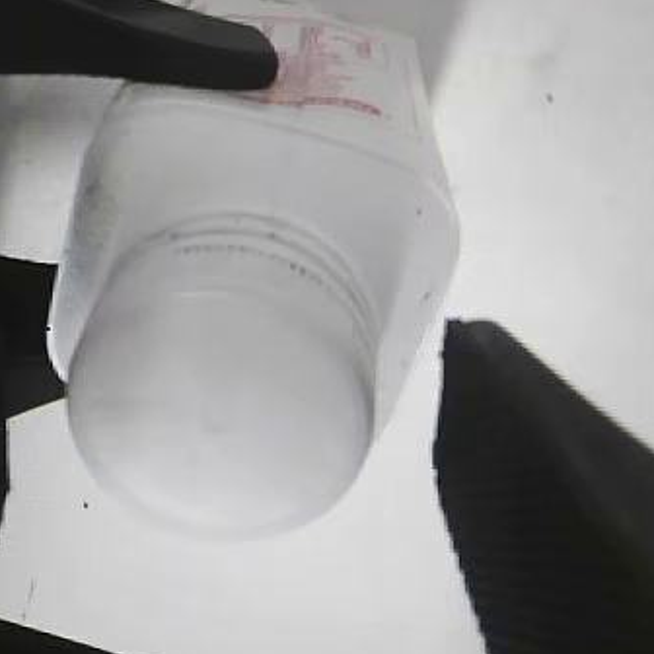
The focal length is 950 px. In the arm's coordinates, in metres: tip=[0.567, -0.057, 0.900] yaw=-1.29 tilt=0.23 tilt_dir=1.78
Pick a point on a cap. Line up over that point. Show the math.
Cap: pixel (218, 427)
Going straight down, the gripper lands at: (223, 394)
Offset right in the picture ≈ 0.000 m
Offset up in the picture ≈ -0.003 m
Picture right, in the arm's axes = (cos(yaw), sin(yaw)) = (cos(-1.29), sin(-1.29)) = (0.277, -0.961)
Picture up, in the arm's axes = (-sin(yaw), cos(yaw)) = (0.961, 0.277)
Move = offset right × picture right + offset up × picture up = 0.000 × (0.277, -0.961) + (-0.003) × (0.961, 0.277) = (-0.003, -0.001) m
Goal = tip + move = (0.567, -0.057) + (-0.003, -0.001) = (0.564, -0.058) m
Length of the move = √((-0.003)² + (-0.001)²) = 0.003 m
Lined up already (within 0.02 m)? 0.003 < 0.02, so yes
